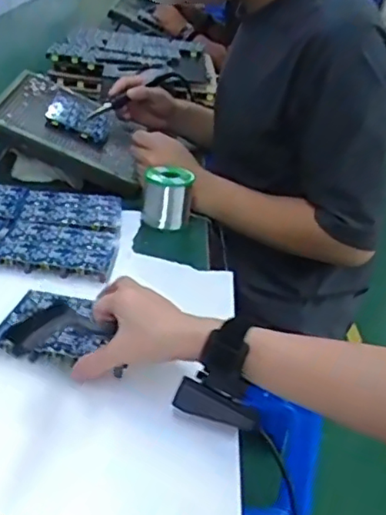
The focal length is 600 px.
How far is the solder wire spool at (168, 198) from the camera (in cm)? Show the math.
Endpoints: (169, 166), (169, 231)
True size ~ 8.9 cm
Apparent size = 231 - 166 = 65 px
Depth = focal length * true size / apparent size = 600 * 8.9 / 65 = 82.2 cm
